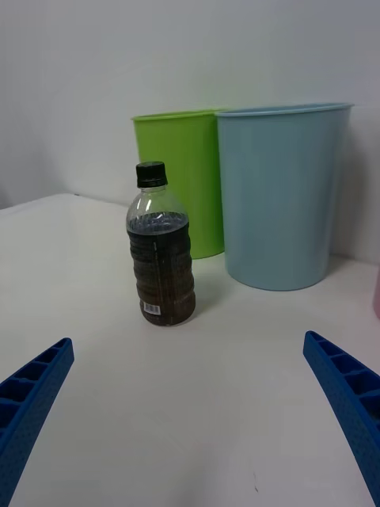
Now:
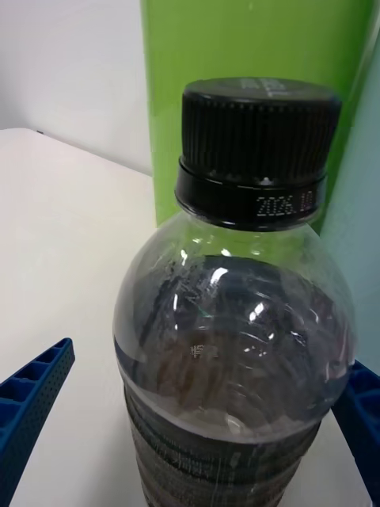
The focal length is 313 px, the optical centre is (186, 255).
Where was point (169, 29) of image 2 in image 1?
[144, 141]
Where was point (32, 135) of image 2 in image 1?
[72, 196]
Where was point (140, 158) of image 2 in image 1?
hidden
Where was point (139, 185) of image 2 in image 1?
hidden
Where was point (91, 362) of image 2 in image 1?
[118, 286]
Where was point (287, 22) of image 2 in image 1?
[184, 136]
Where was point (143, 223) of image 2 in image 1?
hidden
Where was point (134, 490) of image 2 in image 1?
[137, 317]
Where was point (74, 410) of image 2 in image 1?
[111, 300]
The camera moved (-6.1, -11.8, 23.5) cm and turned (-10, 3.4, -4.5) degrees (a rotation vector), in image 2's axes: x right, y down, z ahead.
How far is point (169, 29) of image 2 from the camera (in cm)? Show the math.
Match in image 1: (144, 141)
Lens distortion: too large to triangulate
Estimated depth ≈ 17.3 cm
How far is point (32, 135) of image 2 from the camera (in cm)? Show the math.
Match in image 1: (72, 196)
Lens distortion: small
Without the rotation = (72, 196) rotated by (10, -3.4, 4.5) degrees = (51, 124)
Shift in x = 51 - 32 = 19 px
Pixels from centre = 51 - 186 = -135 px
Depth = (focal length · move right - pixels from centre · move ahead) / shift = (313 · (-6.1) - (-135) · 23.5) / 19 = (-1909.3 - (-3172.5)) / 19 = 1263.2 / 19 = 66.5 cm
